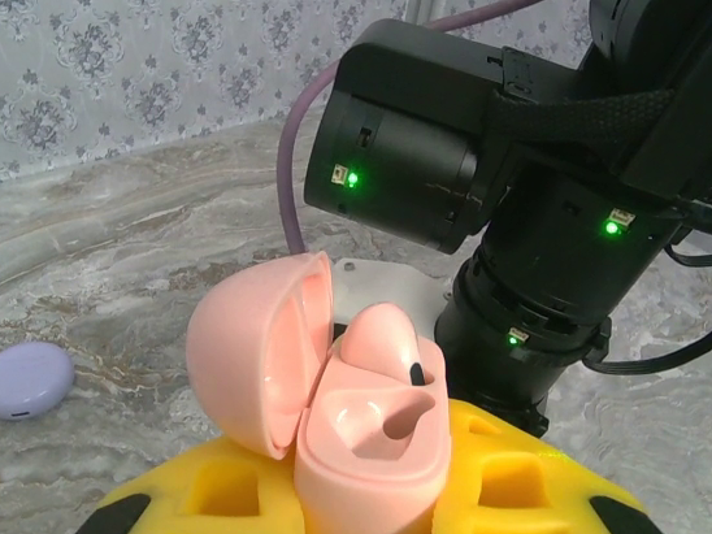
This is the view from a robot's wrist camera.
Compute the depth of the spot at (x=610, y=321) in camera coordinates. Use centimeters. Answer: 21.1
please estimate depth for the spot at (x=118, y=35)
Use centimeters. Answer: 49.1
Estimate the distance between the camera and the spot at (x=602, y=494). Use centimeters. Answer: 6.4
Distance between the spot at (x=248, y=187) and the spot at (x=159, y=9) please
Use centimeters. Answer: 20.2
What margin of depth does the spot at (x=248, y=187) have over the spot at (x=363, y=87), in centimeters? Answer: 35.4
